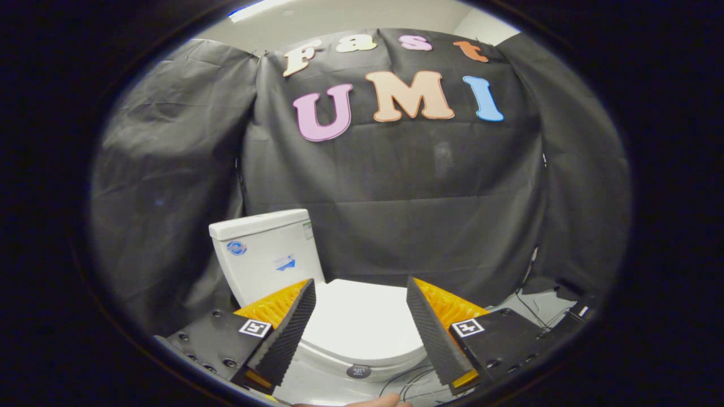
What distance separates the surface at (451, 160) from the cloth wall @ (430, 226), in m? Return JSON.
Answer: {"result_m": 0.326}
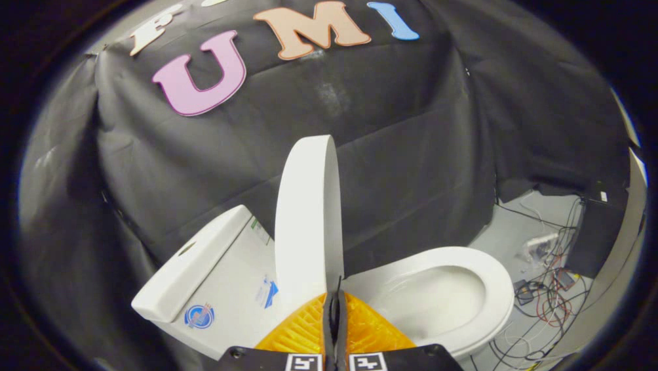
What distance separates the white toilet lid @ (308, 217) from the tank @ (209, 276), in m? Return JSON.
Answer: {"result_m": 0.237}
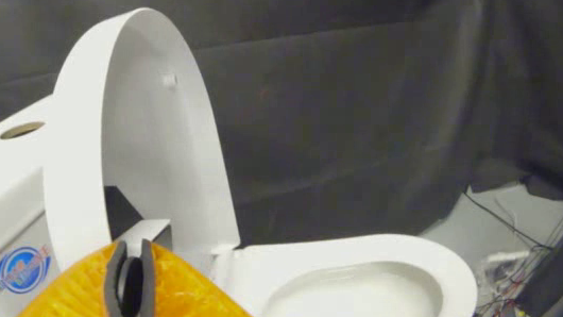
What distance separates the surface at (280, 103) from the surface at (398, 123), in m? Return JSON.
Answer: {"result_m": 0.339}
